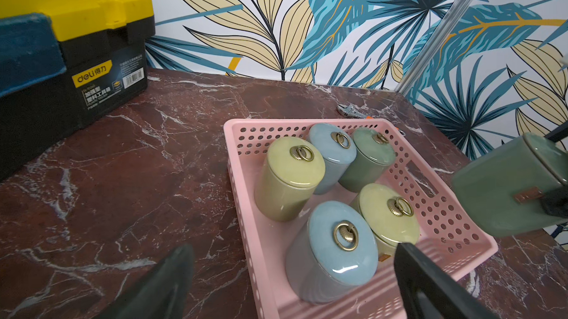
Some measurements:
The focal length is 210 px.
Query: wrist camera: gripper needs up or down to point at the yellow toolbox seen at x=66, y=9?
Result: up
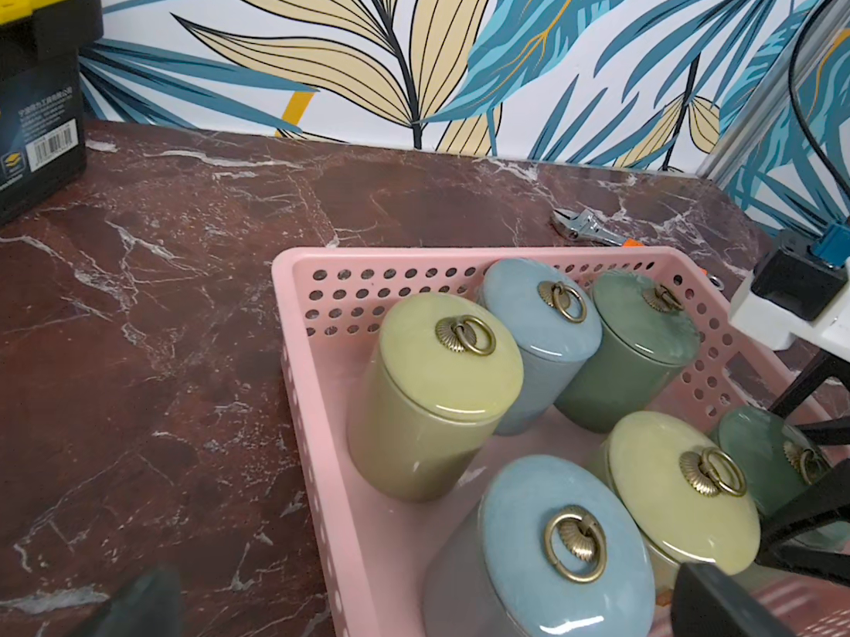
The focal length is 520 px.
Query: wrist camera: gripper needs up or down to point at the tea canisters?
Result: down
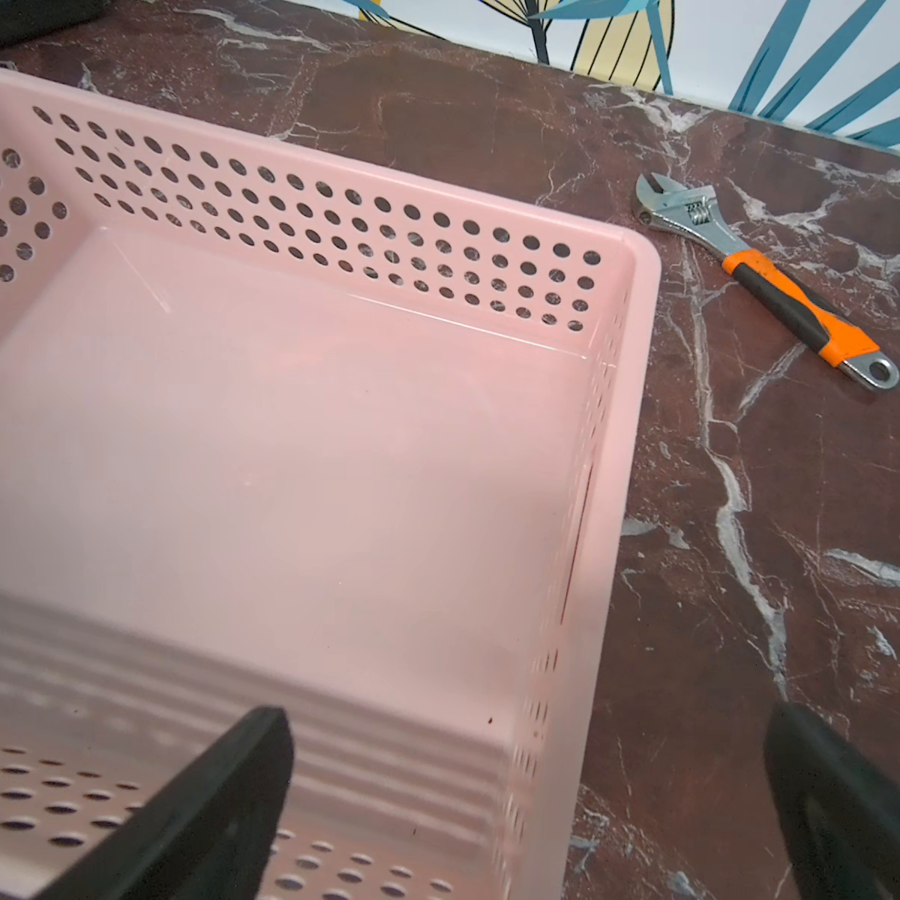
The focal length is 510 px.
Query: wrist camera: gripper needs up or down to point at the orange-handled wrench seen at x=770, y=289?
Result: up
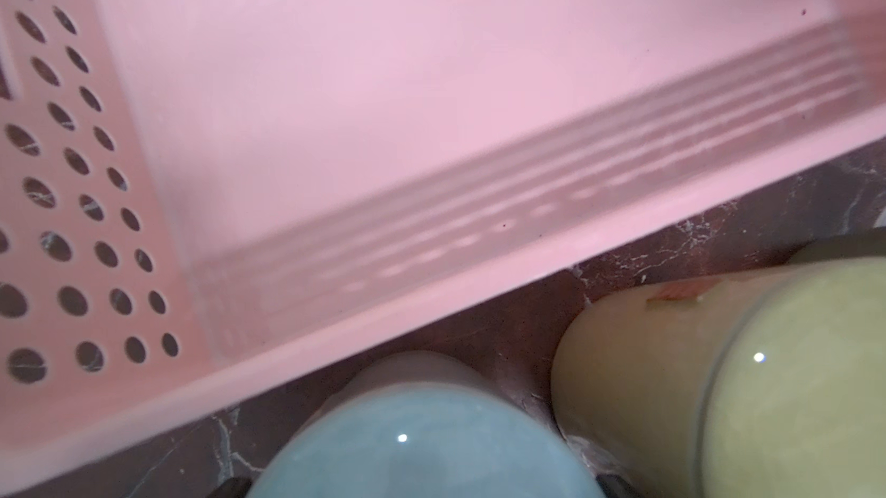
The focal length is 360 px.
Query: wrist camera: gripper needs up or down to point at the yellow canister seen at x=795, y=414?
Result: up
